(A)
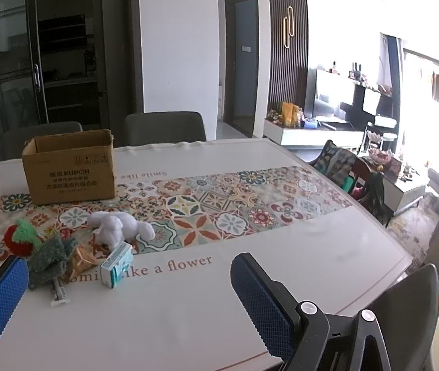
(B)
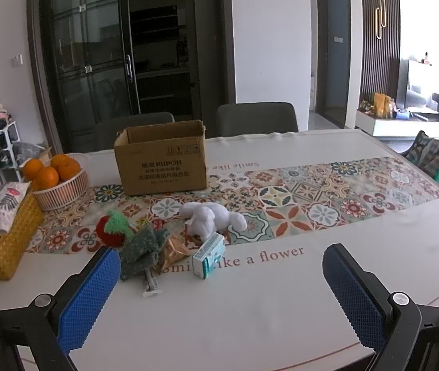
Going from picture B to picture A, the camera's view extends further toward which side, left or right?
right
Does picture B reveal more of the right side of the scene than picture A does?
no
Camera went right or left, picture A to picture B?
left
